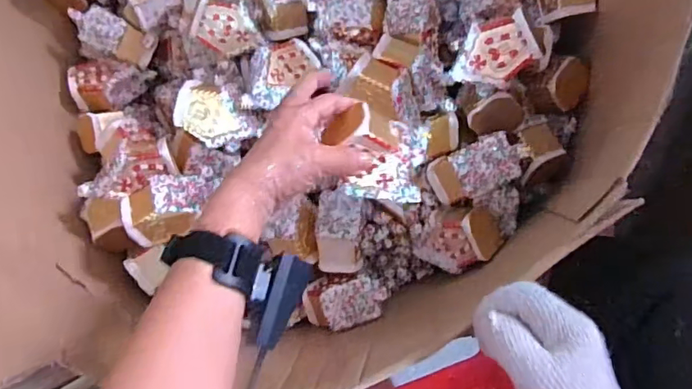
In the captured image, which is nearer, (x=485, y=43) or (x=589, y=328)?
(x=589, y=328)

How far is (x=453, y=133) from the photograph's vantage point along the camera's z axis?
21.99 inches

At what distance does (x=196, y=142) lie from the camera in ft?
1.86

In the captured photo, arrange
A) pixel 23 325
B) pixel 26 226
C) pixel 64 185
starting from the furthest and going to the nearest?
1. pixel 64 185
2. pixel 26 226
3. pixel 23 325

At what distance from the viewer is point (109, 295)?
564 millimetres

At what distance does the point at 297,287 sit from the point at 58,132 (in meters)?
0.42

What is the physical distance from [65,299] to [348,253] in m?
0.29

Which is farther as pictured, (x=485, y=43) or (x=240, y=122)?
(x=240, y=122)

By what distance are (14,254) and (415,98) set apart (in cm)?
41.8

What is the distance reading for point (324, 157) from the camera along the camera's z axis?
0.39 meters

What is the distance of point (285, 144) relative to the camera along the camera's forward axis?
0.40 metres

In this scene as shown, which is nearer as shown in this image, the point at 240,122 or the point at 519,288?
the point at 519,288

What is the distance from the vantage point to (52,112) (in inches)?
24.95

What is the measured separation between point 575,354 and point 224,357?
8.77 inches

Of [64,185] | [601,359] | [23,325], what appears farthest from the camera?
[64,185]

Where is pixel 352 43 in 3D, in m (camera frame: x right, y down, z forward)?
(0.008, -0.167, 0.579)

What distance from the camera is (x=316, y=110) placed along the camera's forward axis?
0.42 m

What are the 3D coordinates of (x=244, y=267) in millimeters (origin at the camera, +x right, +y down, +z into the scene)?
(-69, 50, 353)

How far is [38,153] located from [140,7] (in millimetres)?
208

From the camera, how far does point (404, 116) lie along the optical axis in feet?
1.65

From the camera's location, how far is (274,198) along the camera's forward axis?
38.2 centimetres

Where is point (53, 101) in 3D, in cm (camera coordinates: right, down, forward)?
(-35.9, -11.4, 64.2)

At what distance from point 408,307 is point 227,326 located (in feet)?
1.08
